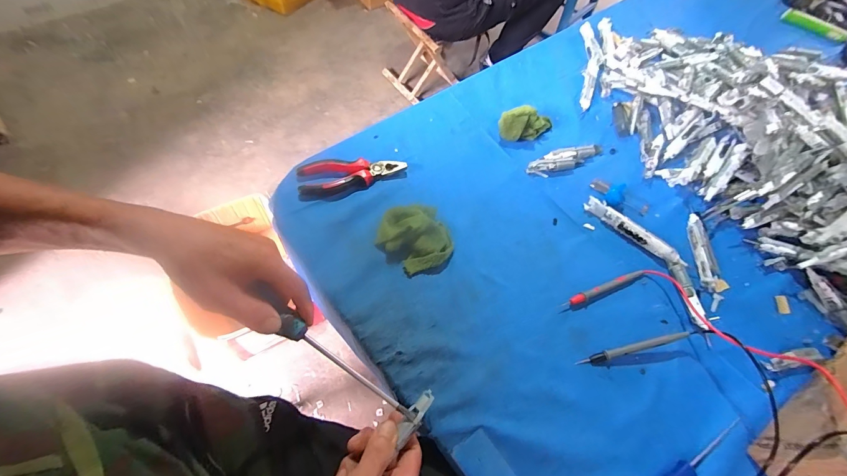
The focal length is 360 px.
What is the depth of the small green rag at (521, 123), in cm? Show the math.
Edge pixels: (498, 123), (551, 123)
Physical span across the line of sight ≈ 9.1 cm
Apparent span = 551 − 498 = 53 px
Distance = focal length × physical span / apparent span = 360 × 9.1 / 53 = 61.8 cm
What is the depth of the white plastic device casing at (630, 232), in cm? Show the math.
Edge pixels: (587, 201), (685, 265)
Physical span across the line of sight ≈ 17.6 cm
Apparent span = √((685 − 587)² + (265 − 201)²) = 117 px
Distance = focal length × physical span / apparent span = 360 × 17.6 / 117 = 54.2 cm
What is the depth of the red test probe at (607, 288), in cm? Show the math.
Edge pixels: (568, 303), (646, 270)
Physical span across the line of sight ≈ 11.6 cm
Apparent span = √((646 − 568)² + (303 − 270)²) = 85 px
Distance = focal length × physical span / apparent span = 360 × 11.6 / 85 = 49.1 cm
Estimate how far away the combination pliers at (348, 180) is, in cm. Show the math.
Edge pixels: (298, 178), (406, 162)
Physical span across the line of sight ≈ 16.2 cm
Apparent span = √((406 − 298)² + (178 − 162)²) = 109 px
Distance = focal length × physical span / apparent span = 360 × 16.2 / 109 = 53.5 cm
